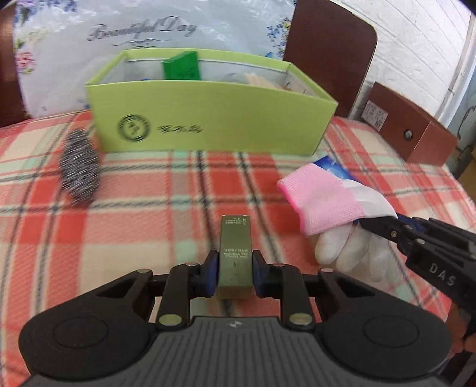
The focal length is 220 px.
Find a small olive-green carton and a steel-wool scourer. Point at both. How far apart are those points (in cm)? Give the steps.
Small olive-green carton: at (234, 253), depth ~ 13.4 cm
Steel-wool scourer: at (78, 169), depth ~ 16.3 cm
Offset across the image ~ 15.3 cm
Depth offset = 16.3 - 13.4 = 2.9 cm
Total distance = sqrt(offset across the image**2 + depth offset**2) = sqrt(15.3**2 + 2.9**2) = 15.6 cm
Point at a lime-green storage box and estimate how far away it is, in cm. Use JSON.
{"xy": [214, 124], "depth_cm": 22.8}
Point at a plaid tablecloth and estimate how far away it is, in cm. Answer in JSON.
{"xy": [148, 232], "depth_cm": 17.4}
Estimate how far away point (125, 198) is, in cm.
19.1
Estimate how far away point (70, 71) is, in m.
0.242
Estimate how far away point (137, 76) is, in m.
0.289
